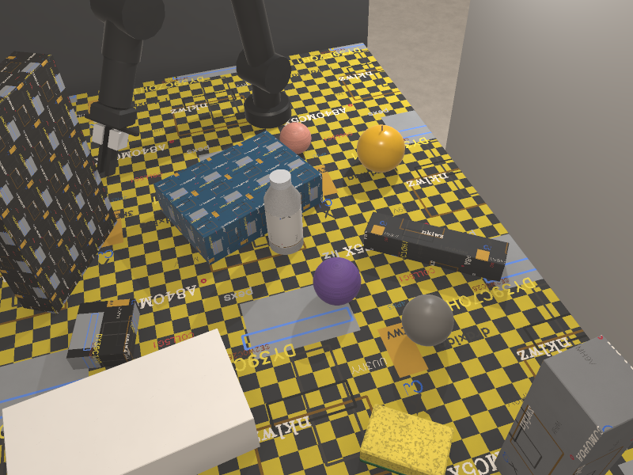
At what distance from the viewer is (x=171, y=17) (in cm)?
115.6

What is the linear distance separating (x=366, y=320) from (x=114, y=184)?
514mm

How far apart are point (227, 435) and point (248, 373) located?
125mm

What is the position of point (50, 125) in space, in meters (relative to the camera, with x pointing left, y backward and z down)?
(0.342, -0.740, -0.144)

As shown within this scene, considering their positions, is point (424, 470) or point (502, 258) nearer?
point (424, 470)

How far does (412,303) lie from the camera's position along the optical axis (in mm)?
738

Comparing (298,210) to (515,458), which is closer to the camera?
(515,458)

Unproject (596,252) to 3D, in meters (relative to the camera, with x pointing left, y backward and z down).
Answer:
(-0.551, -1.136, 0.029)

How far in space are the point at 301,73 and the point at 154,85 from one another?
0.314 m

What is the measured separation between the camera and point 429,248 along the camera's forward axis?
834 mm

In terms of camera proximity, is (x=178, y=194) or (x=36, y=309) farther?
(x=178, y=194)

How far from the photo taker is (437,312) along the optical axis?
720 mm

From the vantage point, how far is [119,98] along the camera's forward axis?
0.829m

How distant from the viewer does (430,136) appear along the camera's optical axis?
1075 mm

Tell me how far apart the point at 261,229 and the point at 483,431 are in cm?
43.0

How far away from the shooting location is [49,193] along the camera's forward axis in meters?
0.758

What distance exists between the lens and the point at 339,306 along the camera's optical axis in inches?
31.87
